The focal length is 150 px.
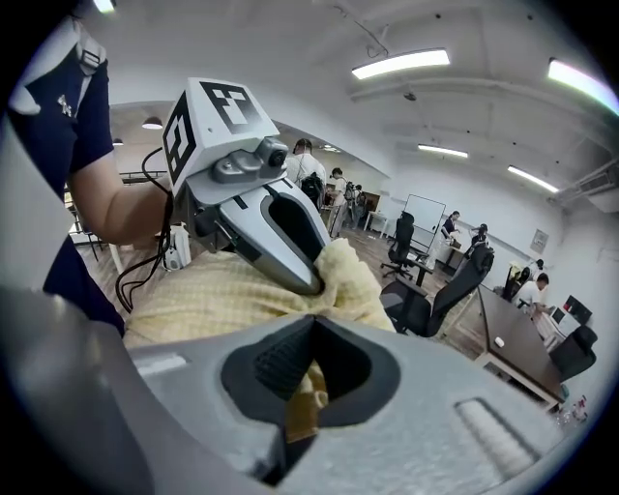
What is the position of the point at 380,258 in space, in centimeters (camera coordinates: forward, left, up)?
(325.3, -162.0, -32.2)

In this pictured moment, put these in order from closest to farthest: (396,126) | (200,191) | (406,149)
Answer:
(200,191), (396,126), (406,149)

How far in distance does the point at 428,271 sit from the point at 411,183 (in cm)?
438.3

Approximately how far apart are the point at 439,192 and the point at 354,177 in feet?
9.99

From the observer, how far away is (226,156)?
0.357 feet

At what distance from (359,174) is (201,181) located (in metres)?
5.97

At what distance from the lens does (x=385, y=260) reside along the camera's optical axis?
3.22m

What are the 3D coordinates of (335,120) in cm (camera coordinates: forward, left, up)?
(290.9, -56.9, 303.5)

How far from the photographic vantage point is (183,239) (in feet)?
4.37

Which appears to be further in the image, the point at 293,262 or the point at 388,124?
the point at 388,124

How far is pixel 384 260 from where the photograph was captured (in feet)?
10.52

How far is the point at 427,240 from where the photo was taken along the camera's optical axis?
3772 millimetres

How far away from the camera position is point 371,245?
4025mm

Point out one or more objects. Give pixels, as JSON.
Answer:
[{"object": "yellow cloth", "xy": [302, 398]}, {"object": "garment", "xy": [223, 296]}]

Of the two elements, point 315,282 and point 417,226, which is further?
point 417,226

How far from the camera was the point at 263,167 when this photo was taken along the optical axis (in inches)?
5.13

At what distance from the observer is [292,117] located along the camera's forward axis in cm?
242.6

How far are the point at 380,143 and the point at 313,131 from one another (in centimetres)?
254.5
